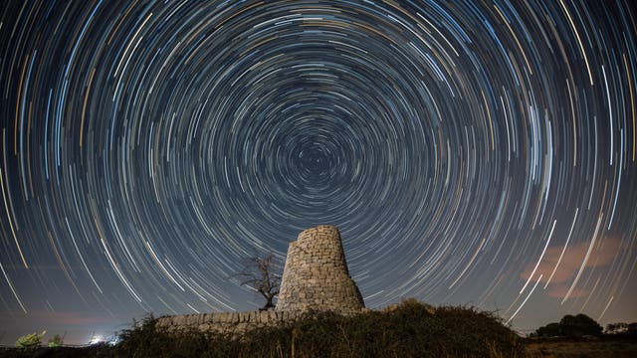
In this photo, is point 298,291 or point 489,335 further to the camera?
point 298,291

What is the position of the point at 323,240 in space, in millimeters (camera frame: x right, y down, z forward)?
(317, 3544, 18734)

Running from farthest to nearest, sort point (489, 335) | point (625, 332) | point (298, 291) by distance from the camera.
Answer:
1. point (625, 332)
2. point (298, 291)
3. point (489, 335)

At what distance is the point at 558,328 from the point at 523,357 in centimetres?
3517

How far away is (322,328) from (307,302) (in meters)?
5.18

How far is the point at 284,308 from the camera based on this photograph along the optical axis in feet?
52.7

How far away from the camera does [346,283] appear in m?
17.1

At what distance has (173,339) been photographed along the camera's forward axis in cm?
1098

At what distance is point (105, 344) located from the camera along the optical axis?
38.6 feet

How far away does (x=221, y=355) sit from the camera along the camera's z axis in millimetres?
9742

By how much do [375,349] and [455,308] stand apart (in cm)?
594

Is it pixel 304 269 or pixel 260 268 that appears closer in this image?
pixel 304 269

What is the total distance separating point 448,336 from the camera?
35.2 ft

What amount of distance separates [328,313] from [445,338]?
13.5ft

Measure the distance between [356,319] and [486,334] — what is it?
15.4ft

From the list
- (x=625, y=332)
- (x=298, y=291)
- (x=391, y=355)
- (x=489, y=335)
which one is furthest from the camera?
(x=625, y=332)

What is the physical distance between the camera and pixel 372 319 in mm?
11453

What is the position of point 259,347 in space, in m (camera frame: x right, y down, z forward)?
(-1.84, 5.23, 10.04)

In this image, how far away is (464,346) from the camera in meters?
10.2

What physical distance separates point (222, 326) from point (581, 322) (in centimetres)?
4396

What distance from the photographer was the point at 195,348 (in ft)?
34.1

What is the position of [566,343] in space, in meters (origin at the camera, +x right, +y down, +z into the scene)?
(13.76, 9.13, 17.94)

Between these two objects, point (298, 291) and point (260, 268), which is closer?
point (298, 291)
